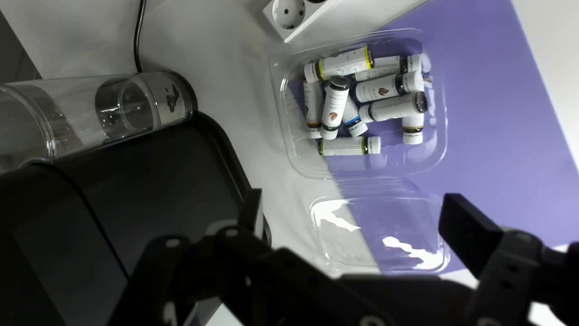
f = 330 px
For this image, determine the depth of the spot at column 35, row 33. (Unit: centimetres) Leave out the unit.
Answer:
56.6
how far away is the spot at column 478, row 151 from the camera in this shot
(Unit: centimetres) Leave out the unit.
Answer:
39.6
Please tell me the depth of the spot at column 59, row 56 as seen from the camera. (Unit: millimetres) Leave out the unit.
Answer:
563
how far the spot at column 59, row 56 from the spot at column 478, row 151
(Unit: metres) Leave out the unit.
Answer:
0.659
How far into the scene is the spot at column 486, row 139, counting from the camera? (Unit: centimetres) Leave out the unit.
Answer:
38.9
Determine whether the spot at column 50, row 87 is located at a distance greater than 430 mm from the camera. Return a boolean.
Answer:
false
